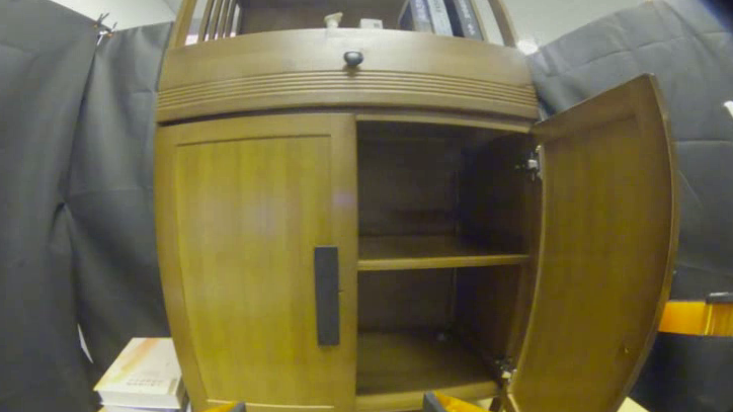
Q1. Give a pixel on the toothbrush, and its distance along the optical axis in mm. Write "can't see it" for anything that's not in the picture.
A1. can't see it

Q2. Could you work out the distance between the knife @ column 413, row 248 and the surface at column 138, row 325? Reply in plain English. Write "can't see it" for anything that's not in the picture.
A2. can't see it

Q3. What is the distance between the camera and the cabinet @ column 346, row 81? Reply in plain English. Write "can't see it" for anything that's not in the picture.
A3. From the viewpoint of this photo, the cabinet @ column 346, row 81 is 448 millimeters away.

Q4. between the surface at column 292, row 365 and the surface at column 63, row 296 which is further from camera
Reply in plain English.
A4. Looking at the surface at column 292, row 365 and the surface at column 63, row 296, the one further back is the surface at column 63, row 296.

